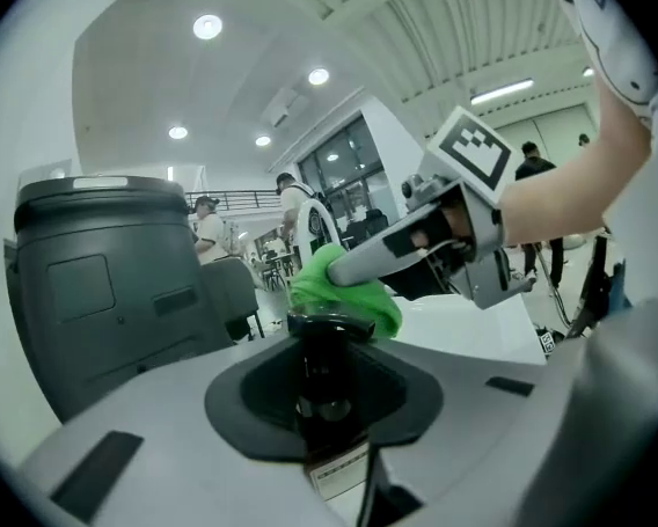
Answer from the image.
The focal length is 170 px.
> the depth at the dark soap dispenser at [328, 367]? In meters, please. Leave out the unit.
0.10
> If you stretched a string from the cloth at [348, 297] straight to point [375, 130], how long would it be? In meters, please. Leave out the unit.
5.47
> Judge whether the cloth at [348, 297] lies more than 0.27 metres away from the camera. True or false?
False
